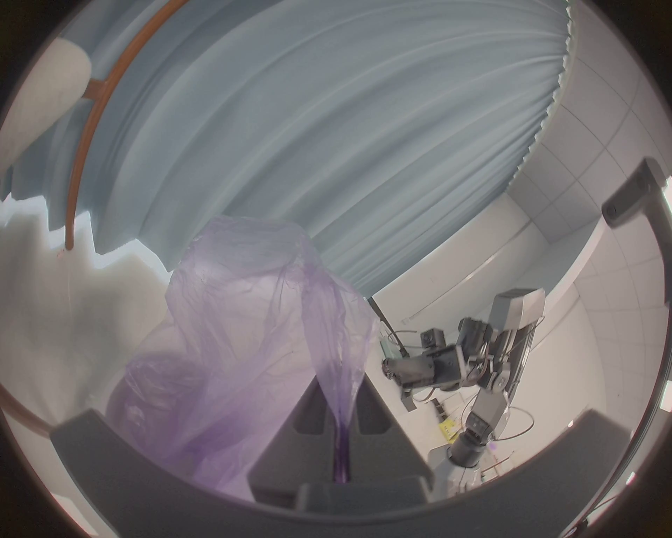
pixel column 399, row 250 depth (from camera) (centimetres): 148
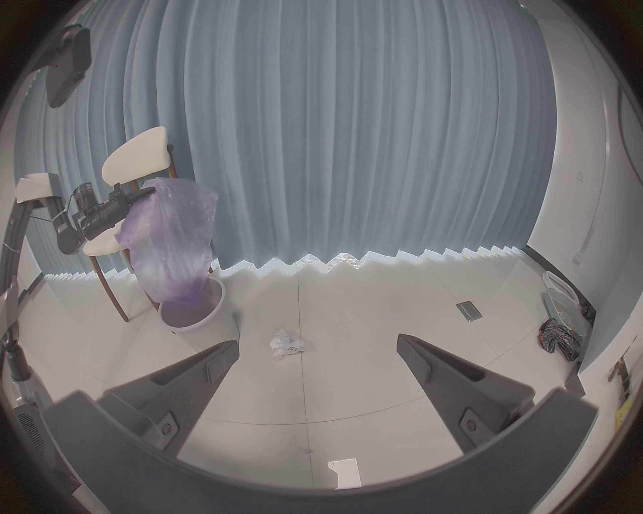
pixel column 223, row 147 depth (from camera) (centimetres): 63
